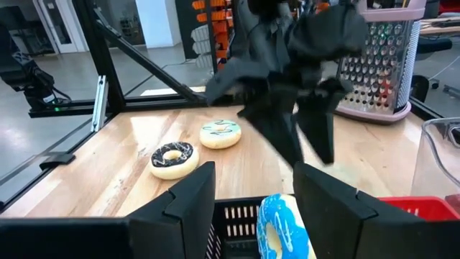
Input: To crop this photo so the metal grater located at <379, 71> stays in but the blue-iced donut located at <283, 240> is cut off, which side should I trim from, right or left?
Output: left
Input: In the OpenGL convention, where the camera looks down the negative z axis, which object has the more negative z value, the metal grater located at <379, 71> or the blue-iced donut located at <283, 240>?
Output: the metal grater
Input: If the metal grater located at <379, 71> started tipping sideways toward the blue-iced donut located at <283, 240>, which side of the metal grater located at <379, 71>, left or right as the camera sees it, would need a brace?
Output: left
Input: Moving the blue-iced donut located at <283, 240> and the metal grater located at <379, 71> only sideways so that one eclipses the other as seen from the camera, which does the eclipsing, the metal grater located at <379, 71> or the blue-iced donut located at <283, 240>?
Output: the blue-iced donut
